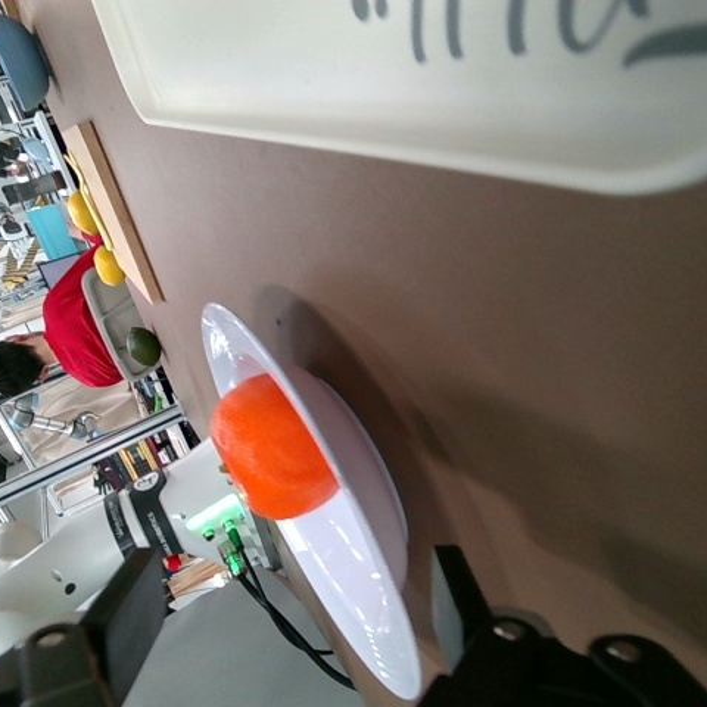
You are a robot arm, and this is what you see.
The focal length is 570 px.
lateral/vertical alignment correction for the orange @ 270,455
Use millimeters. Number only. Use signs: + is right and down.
(-17, -5)

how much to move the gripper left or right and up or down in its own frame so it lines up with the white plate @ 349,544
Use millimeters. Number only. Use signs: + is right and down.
(+21, +70)

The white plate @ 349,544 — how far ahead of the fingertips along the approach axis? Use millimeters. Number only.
163

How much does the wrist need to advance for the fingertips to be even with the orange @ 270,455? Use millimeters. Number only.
90

